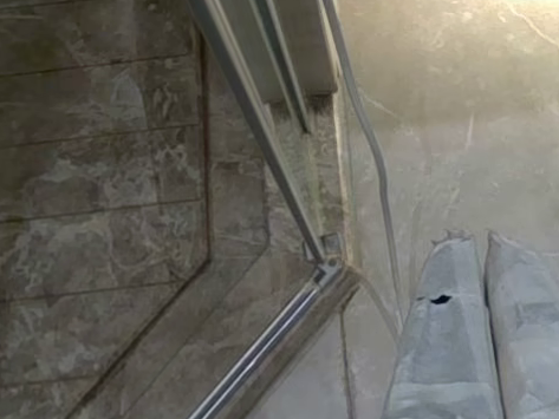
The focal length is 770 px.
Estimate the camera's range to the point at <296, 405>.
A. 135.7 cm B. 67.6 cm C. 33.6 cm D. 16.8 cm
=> B
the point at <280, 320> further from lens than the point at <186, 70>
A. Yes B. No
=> B
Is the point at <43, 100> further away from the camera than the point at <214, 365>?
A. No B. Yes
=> B
